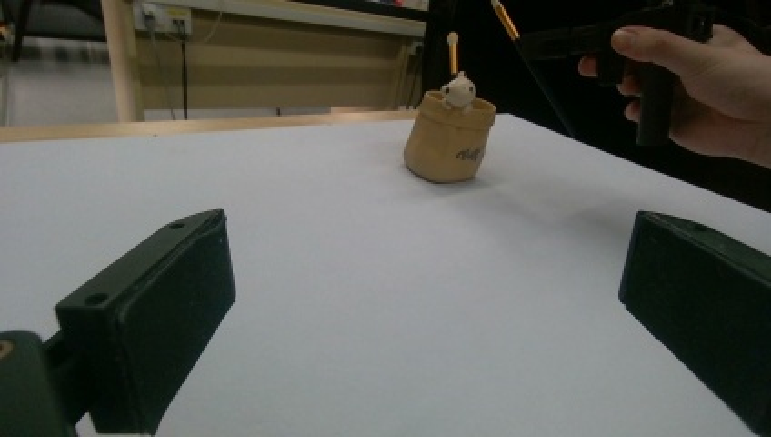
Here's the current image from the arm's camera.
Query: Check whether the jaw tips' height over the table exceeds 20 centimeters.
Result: no
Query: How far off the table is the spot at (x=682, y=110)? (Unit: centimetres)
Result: 11.7
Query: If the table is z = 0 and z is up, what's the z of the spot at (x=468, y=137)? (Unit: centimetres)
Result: 5.1
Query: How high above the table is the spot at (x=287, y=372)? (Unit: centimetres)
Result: 0.0
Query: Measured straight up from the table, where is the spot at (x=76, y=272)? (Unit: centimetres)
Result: 0.0
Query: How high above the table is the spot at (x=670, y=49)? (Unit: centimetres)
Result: 15.9
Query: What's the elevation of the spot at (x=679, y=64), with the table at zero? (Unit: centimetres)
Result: 15.0
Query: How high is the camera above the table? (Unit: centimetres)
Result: 15.9
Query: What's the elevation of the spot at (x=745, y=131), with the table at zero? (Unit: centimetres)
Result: 11.7
